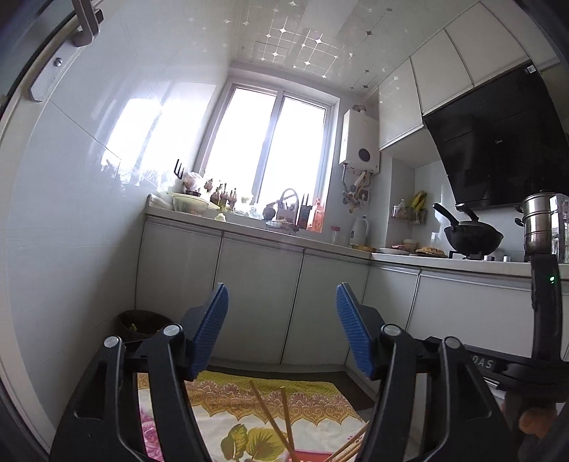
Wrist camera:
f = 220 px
From the lens, the cluttered worktop near x=249, y=233 is about 1.01 m away.
Pixel x=451, y=202 lies at roughly 1.15 m from the camera.
Depth-wise, of pixel x=335, y=345 and pixel x=349, y=144, the nearer is pixel x=335, y=345.
Of pixel x=193, y=321 and pixel x=318, y=334, the more distant from the viewpoint is pixel x=318, y=334.
